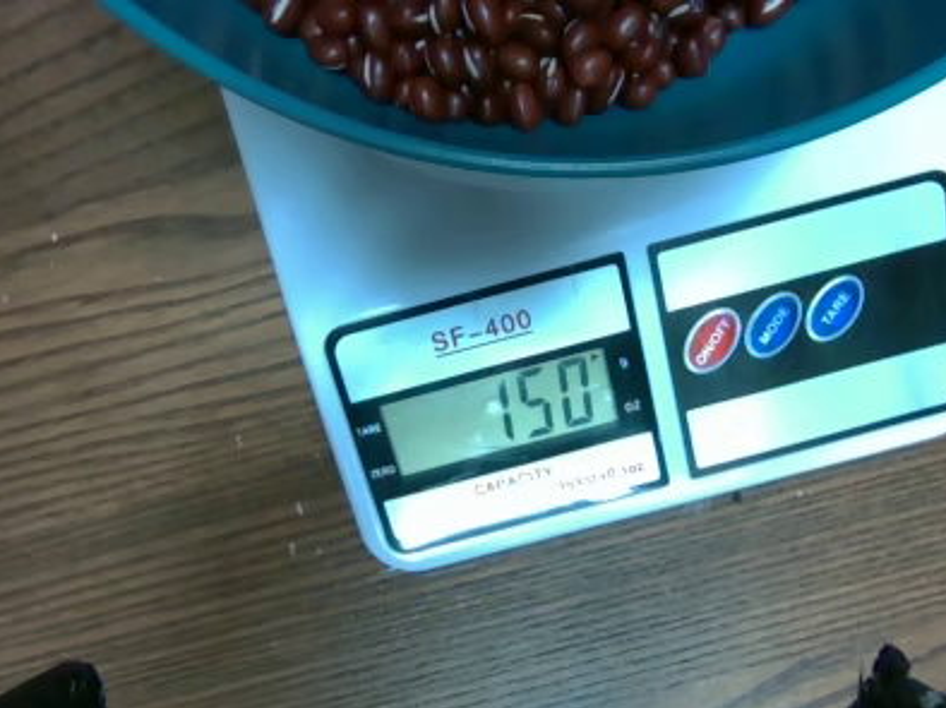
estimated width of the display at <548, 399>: 0.7 in
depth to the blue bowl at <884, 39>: 4.1 in
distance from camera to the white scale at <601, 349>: 6.9 in
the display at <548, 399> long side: 2.0 in
